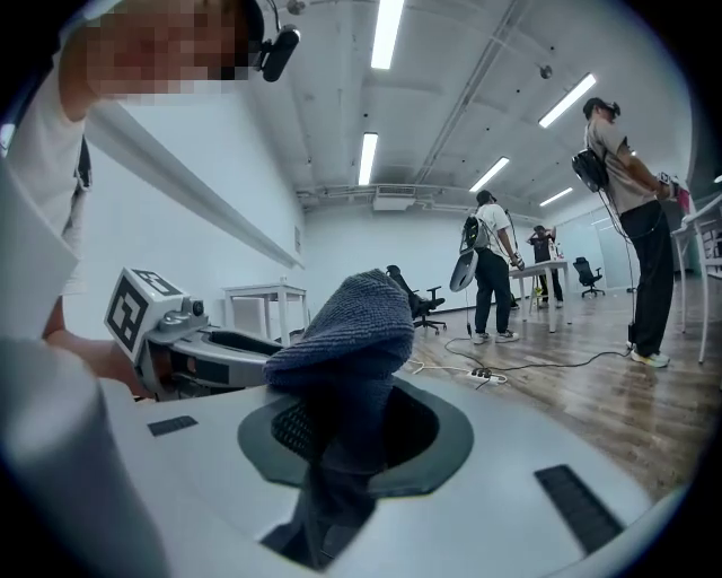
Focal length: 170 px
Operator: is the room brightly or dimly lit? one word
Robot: brightly
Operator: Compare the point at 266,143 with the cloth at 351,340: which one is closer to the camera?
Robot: the cloth at 351,340
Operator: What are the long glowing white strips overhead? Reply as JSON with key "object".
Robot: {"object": "ceiling lights"}
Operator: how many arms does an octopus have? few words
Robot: eight arms
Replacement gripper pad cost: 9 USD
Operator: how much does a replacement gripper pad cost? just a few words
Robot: 9 USD
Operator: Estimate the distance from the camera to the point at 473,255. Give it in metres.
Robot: 1.47 meters
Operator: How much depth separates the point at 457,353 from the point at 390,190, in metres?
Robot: 1.92 meters
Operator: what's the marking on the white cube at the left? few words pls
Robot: black square fiducial-style patterns
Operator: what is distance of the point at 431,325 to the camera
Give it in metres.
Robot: 2.30 meters
